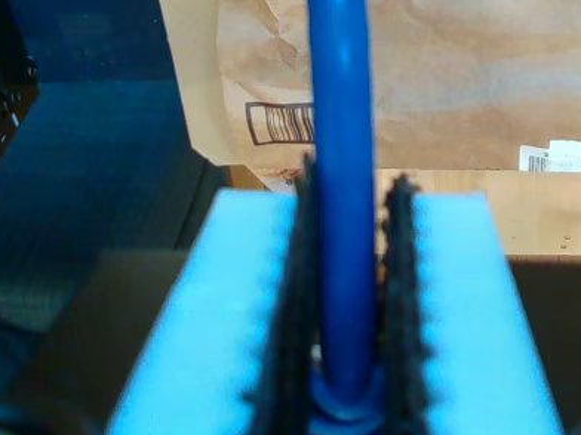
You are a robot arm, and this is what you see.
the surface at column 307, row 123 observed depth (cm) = 61.1
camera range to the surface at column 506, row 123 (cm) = 58.7
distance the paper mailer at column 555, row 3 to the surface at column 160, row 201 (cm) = 95.1
